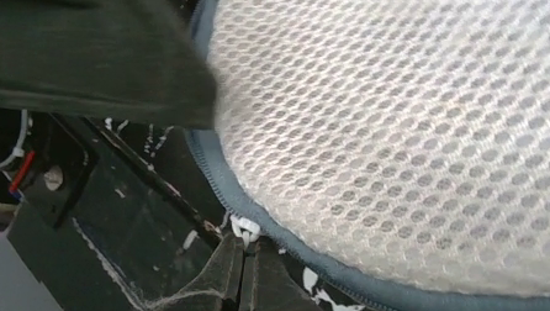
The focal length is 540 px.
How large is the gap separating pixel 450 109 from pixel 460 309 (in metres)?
0.04

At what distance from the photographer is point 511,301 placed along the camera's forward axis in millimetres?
94

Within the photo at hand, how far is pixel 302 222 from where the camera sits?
12.0cm

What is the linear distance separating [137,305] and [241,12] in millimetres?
249

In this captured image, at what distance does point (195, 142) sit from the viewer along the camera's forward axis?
151mm

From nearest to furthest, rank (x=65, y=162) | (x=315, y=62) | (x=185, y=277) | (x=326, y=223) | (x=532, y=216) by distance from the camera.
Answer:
(x=532, y=216) → (x=326, y=223) → (x=315, y=62) → (x=185, y=277) → (x=65, y=162)

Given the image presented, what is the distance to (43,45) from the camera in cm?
11.0

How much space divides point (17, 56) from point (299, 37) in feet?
0.23

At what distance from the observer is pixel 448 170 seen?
0.11 metres

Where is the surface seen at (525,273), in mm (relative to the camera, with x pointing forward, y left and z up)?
(93, -44, -21)

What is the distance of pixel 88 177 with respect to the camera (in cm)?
40.1

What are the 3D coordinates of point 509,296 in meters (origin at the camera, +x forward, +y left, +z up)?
(0.095, -0.042, -0.025)

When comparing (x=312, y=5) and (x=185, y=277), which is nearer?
(x=312, y=5)

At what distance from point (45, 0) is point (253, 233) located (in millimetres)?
68

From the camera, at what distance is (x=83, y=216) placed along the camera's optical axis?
1.302 feet

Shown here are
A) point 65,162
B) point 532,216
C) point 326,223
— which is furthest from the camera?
point 65,162

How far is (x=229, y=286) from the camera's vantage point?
0.10 metres

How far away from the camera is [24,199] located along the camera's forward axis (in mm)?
439

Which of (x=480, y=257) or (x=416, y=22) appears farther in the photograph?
(x=416, y=22)

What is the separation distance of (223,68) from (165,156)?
0.21 m

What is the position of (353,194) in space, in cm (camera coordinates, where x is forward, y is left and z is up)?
(11.8, -1.7, -0.9)

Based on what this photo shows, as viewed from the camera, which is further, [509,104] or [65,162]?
[65,162]

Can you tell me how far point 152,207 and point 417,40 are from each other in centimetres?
26.7
